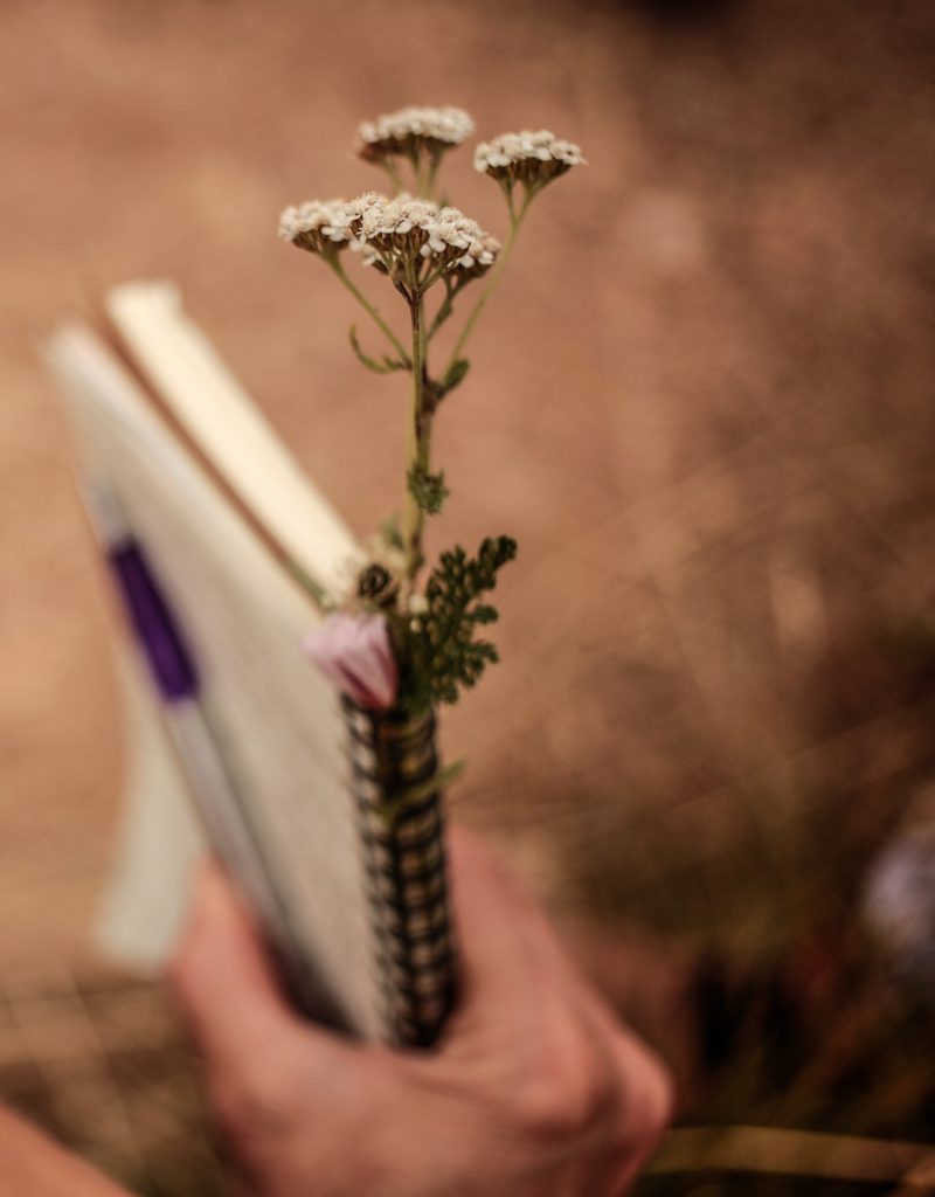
Tell me the width of the purple pen at (193, 733) in the real world. Use a full sentence. -> The real-world width of the purple pen at (193, 733) is close to 1.0 centimetres.
Can u tell how long the spiral notebook at (255, 678) is
Use a full sentence. -> Based on the photo, the length of the spiral notebook at (255, 678) is estimated at 19.1 centimetres.
I need the length of the purple pen at (193, 733). Use a full sentence. -> Taking its longest dimension, the purple pen at (193, 733) measures about 15.4 centimetres.
How much distance lies between the purple pen at (193, 733) and the spiral notebook at (255, 678), point to point? Use a full sentence. -> Between the purple pen at (193, 733) and the spiral notebook at (255, 678), the distance is 4.4 centimetres.
